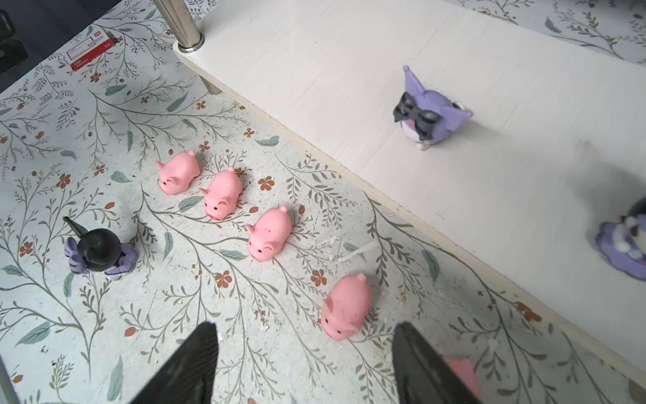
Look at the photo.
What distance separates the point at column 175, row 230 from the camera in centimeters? 27.8
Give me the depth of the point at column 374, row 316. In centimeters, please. 23.5
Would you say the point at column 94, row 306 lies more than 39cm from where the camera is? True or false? False.
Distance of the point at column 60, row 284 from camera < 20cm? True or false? False.
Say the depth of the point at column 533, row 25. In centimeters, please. 32.8
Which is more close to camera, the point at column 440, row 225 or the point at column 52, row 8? point at column 440, row 225
